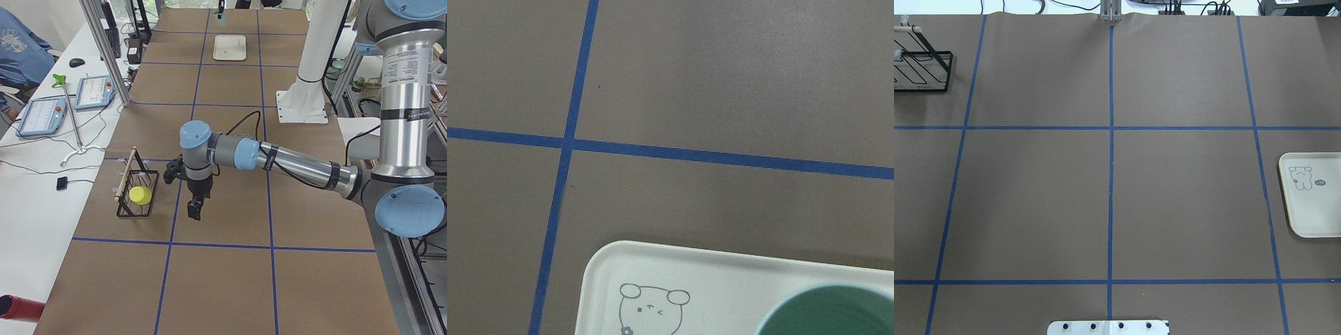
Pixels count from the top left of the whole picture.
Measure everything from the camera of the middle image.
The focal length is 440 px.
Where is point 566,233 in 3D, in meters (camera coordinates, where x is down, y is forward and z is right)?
(0.059, 0.398, -0.092)

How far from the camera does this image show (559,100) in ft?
1.373

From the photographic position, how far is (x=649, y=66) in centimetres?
40.9

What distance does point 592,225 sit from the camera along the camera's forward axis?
39.5cm

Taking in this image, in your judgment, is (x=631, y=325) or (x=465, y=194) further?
(x=465, y=194)

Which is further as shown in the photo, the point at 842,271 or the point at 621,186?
the point at 621,186

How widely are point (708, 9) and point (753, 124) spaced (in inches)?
4.76

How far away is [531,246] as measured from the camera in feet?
1.317

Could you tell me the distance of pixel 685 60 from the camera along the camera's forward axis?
40.4cm

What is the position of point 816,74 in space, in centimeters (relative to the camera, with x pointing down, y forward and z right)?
(-8.4, 38.2, 13.1)

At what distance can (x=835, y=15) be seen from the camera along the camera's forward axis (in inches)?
15.22

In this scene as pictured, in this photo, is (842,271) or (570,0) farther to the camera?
(570,0)

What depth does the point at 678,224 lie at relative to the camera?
0.382 m

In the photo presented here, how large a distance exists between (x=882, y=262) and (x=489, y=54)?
40.9cm

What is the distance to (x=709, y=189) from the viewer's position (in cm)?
38.2

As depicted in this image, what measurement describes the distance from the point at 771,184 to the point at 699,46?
145 millimetres

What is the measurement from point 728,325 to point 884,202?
165 mm

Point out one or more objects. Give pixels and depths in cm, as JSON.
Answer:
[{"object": "tray", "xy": [709, 290], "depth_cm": 36.6}]
